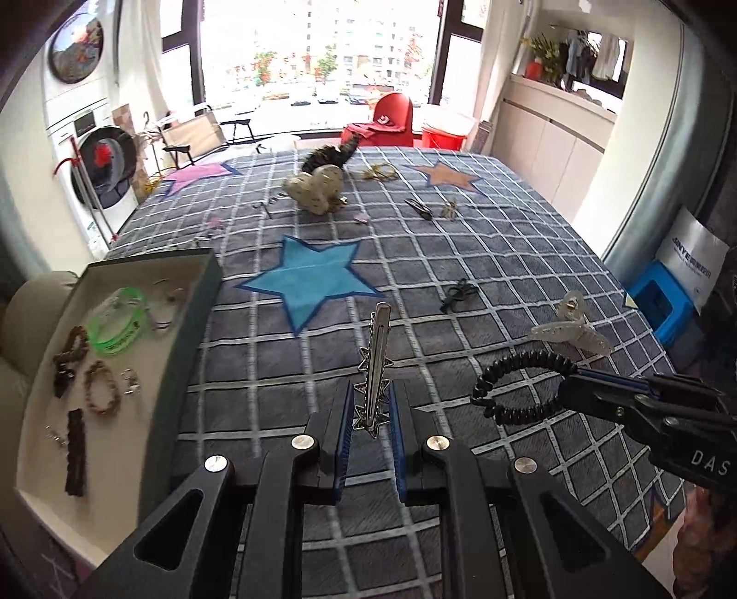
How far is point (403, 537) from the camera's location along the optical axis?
0.134 meters

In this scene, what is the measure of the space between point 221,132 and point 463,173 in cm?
163.4

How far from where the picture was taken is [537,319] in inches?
9.96

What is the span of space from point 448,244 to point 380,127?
162.1cm

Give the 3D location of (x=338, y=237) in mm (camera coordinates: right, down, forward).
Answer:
(-37, -87, 308)

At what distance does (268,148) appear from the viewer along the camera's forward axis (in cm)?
141.6

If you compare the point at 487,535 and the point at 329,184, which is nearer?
the point at 487,535

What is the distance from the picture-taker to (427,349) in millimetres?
223

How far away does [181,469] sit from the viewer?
143 millimetres

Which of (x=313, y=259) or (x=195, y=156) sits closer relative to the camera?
(x=313, y=259)

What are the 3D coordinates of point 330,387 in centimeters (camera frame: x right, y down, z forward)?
(-3.0, 5.1, 19.8)

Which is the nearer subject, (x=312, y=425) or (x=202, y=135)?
(x=312, y=425)

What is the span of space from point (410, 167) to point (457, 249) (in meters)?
0.247

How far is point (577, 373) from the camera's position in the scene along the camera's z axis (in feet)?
0.402

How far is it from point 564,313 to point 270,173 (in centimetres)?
48.0

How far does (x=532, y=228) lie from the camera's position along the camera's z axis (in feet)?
1.209

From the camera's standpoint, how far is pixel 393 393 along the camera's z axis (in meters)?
0.112

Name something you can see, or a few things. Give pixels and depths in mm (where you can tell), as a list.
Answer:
- open tray (193, 314): 197 mm
- dark scrunchie (330, 154): 388 mm
- silver metal hair clip (376, 355): 129 mm
- black hair tie (458, 295)
- cream scrunchie (316, 186): 313 mm
- green bracelet (120, 320)
